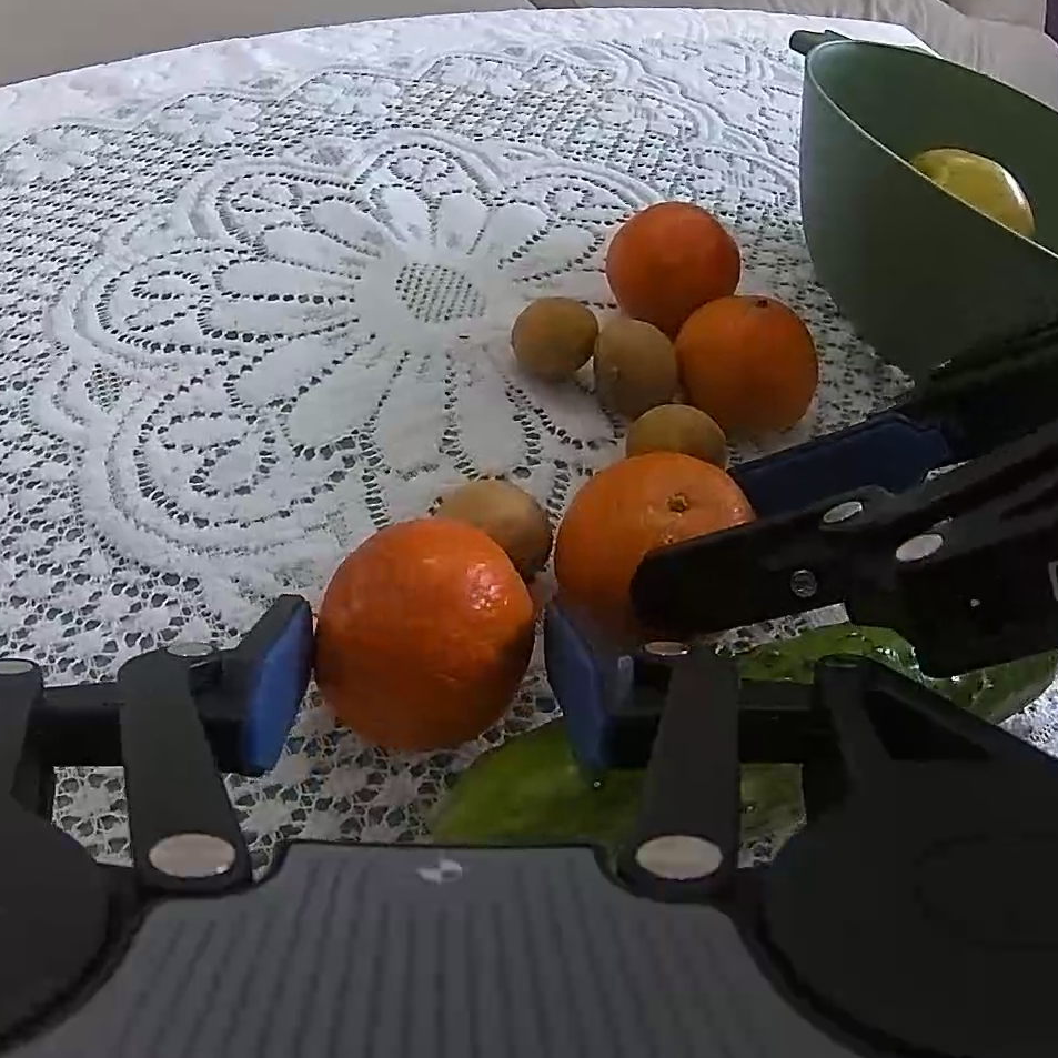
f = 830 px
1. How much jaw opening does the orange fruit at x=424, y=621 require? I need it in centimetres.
4 centimetres
